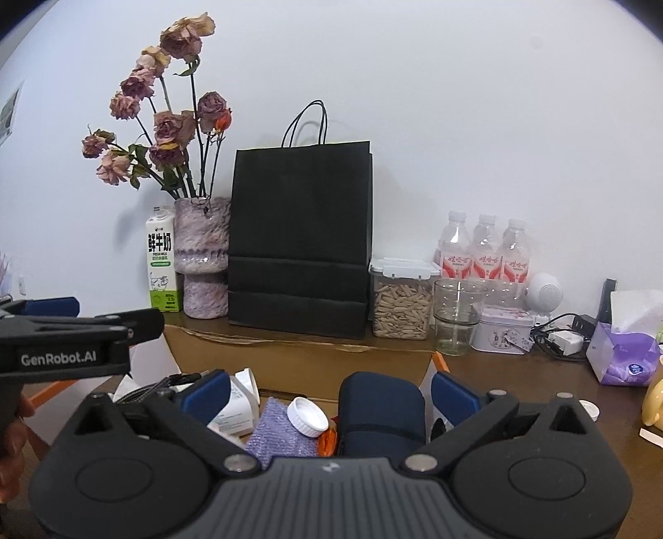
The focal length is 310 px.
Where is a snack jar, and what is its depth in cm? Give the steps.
Pixel: (401, 283)
Opposite edges: (373, 296), (432, 301)
Apparent span = sqrt((432 - 373)^2 + (301 - 296)^2) = 59 px
Actual span ≈ 10.1 cm
Depth = focal length * actual span / apparent span = 310 * 10.1 / 59 = 53.1 cm
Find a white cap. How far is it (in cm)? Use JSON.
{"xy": [307, 418], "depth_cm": 19.1}
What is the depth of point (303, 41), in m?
0.502
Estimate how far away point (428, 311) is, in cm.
49.7
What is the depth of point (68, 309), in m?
0.180
